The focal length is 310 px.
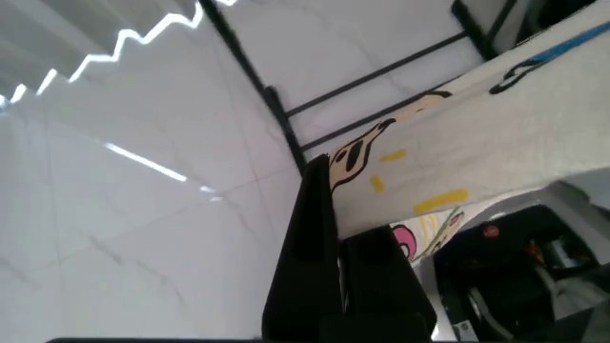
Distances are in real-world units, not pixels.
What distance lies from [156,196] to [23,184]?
542mm

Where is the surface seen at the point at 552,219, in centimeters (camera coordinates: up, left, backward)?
(-9.7, -54.1, -66.8)

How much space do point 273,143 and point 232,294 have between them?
1.650 feet

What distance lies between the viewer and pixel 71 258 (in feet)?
3.46

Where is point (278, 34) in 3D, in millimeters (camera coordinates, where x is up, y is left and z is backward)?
(522, 90, -1151)

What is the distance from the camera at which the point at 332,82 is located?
1090mm

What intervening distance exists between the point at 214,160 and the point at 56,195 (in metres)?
0.60

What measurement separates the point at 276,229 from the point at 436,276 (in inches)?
19.24

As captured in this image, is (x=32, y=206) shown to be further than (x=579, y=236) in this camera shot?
Yes

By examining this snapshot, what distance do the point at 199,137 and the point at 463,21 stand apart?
1007mm

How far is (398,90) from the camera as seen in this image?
105.1cm

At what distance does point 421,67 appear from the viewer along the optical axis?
105.7cm

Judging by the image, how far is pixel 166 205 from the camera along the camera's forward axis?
1055 mm

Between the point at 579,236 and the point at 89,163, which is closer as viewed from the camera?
the point at 579,236

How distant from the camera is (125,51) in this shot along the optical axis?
1187 mm

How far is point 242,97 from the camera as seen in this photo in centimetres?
111.9

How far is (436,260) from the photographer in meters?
0.69

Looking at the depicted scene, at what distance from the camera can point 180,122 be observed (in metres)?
1.12

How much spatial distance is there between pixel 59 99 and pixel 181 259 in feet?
2.63

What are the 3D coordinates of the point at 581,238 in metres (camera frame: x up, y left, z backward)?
(-0.134, -0.586, -0.648)
